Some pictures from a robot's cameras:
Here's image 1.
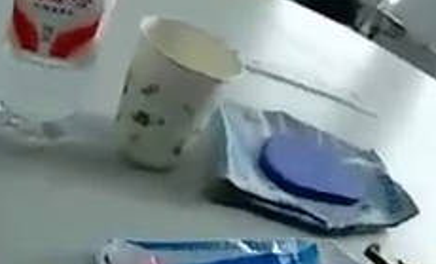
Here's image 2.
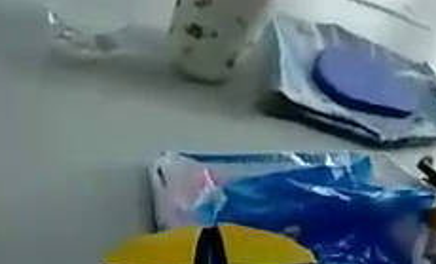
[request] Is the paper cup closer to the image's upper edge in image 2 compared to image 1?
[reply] Yes
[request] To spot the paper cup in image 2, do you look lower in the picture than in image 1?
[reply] No
